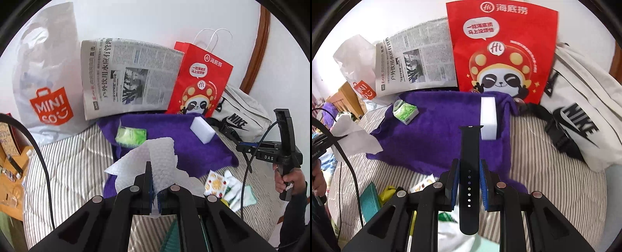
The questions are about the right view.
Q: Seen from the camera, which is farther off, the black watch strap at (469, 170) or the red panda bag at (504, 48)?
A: red panda bag
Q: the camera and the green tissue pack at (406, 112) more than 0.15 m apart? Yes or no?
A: Yes.
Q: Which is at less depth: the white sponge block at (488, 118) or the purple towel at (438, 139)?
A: white sponge block
